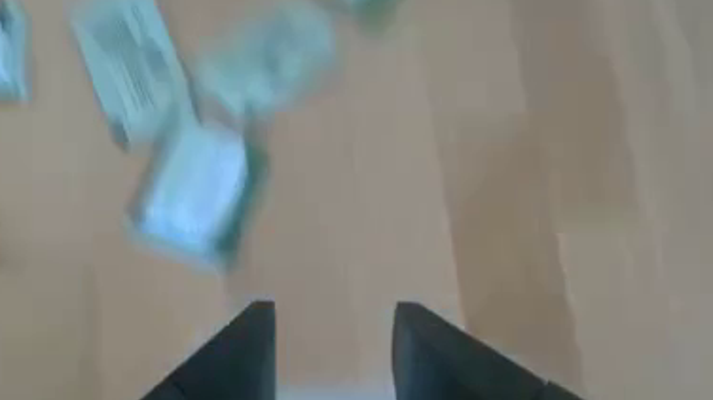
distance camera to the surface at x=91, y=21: 23.7 centimetres
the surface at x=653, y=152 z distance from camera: 30.5 centimetres
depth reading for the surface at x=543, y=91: 29.7 centimetres
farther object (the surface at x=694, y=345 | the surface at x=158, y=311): The surface at x=694, y=345
